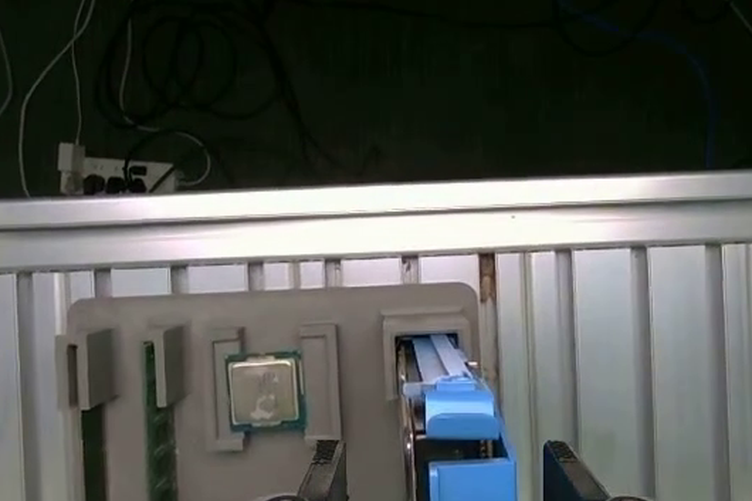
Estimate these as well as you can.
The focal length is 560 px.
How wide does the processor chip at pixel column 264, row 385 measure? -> 3.4 cm
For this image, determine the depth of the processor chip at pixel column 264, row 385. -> 26.8 cm
